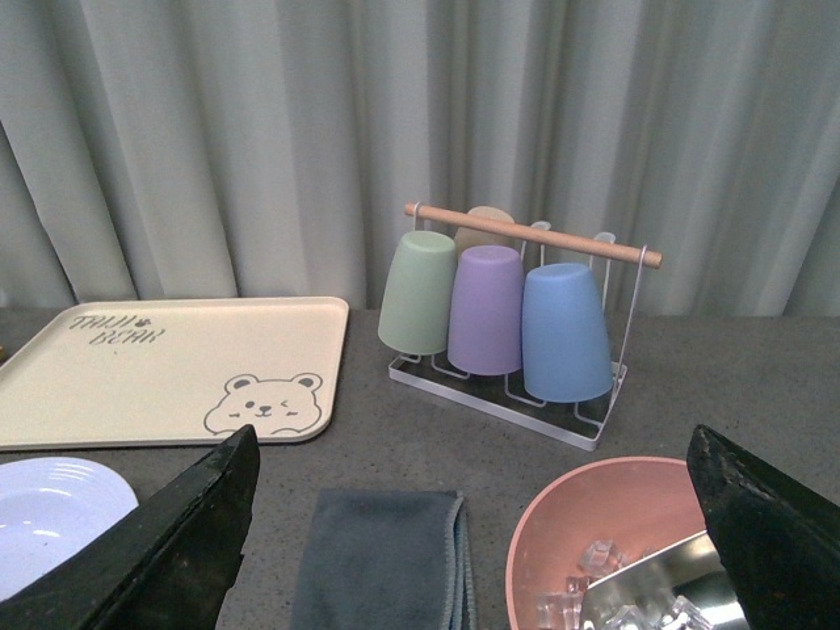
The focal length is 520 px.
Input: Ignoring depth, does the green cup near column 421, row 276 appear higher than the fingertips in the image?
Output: Yes.
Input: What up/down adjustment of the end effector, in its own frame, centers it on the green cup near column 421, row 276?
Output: Move 137 mm down.
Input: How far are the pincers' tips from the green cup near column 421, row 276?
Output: 390 mm away.
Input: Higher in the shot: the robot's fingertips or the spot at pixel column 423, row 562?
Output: The robot's fingertips are higher in the shot.
